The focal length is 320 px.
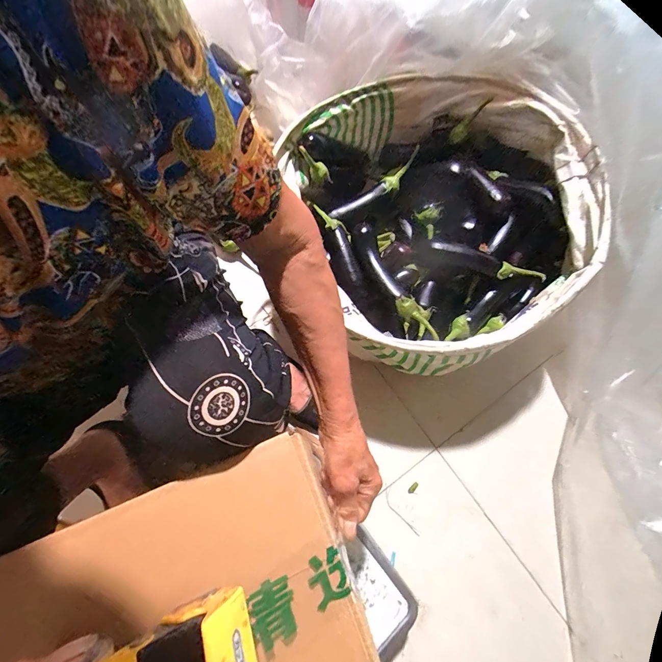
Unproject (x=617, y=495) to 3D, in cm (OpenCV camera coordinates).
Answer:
(52.1, 30.0, 57.6)

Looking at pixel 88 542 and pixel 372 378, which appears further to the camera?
pixel 372 378

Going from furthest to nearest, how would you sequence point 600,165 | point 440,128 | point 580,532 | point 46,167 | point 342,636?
point 440,128 > point 580,532 > point 600,165 > point 342,636 > point 46,167

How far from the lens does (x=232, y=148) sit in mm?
230

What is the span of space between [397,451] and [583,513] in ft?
1.12

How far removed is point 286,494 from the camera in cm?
24.2

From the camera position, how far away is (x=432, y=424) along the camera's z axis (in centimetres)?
63.9

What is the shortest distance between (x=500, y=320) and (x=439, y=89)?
484 millimetres

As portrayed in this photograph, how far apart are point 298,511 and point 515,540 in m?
0.54

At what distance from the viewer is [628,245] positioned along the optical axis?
54.5 centimetres

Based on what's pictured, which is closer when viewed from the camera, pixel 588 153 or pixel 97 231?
pixel 97 231

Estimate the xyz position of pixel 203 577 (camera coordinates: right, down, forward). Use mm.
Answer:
(-88, 170, 219)

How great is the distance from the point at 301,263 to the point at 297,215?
0.05 metres

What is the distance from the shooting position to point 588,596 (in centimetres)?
53.7

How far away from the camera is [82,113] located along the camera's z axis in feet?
0.53

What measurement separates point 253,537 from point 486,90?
0.81 meters

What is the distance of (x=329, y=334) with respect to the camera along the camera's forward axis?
337 mm

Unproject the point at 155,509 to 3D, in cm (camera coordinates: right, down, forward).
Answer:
(-12.9, 13.1, 23.2)

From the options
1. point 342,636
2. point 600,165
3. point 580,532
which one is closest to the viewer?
point 342,636

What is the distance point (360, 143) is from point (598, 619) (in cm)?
101.2

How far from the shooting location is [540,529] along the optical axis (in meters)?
0.57

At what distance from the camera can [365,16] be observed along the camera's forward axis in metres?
0.60

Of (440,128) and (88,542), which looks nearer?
(88,542)
